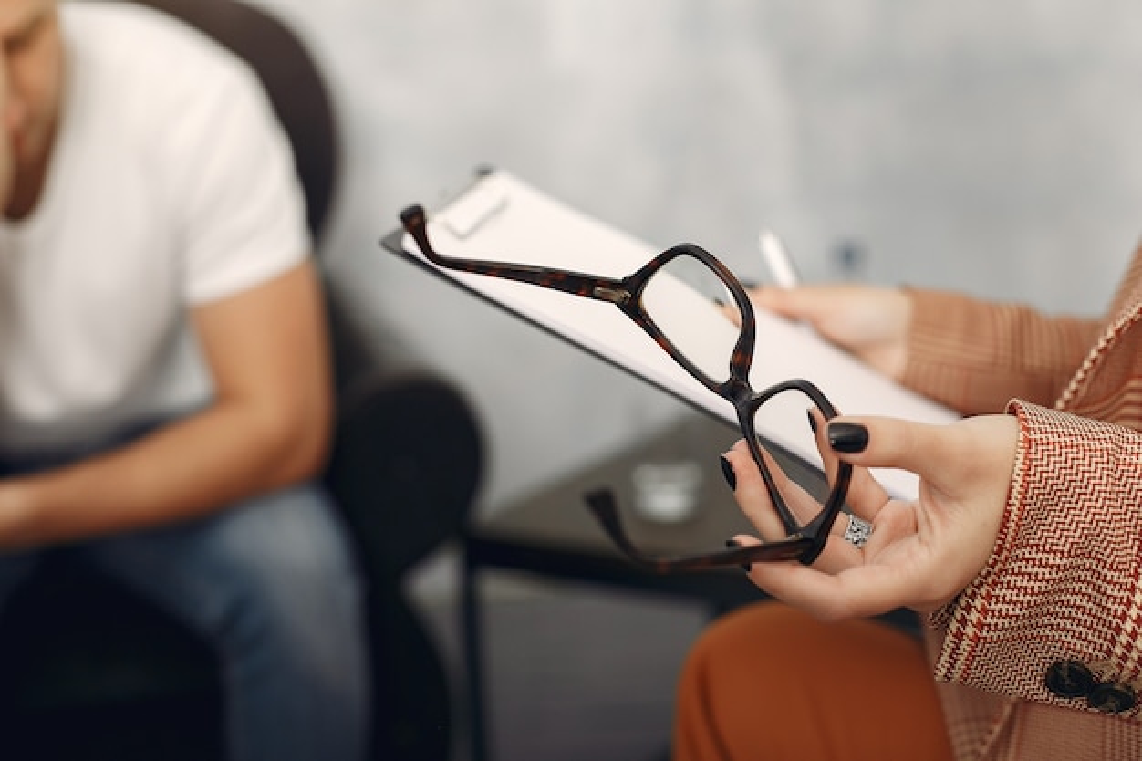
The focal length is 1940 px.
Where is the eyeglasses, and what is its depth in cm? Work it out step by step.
Position in the image: (706, 371)
Edge pixels: (422, 207), (827, 539)
Size in the image = √((827 - 422)² + (539 - 207)²) = 524 px
True size ≈ 19.3 cm
Distance = focal length × true size / size in the image = 1940 × 19.3 / 524 = 71.5 cm
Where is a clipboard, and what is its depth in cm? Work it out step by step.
Position in the image: (612, 333)
Edge pixels: (431, 212), (951, 420)
Size in the image = √((951 - 431)² + (420 - 212)²) = 560 px
True size ≈ 23.3 cm
Distance = focal length × true size / size in the image = 1940 × 23.3 / 560 = 80.7 cm
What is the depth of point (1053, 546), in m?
0.675
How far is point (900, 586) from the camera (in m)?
0.663
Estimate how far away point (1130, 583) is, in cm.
67.5
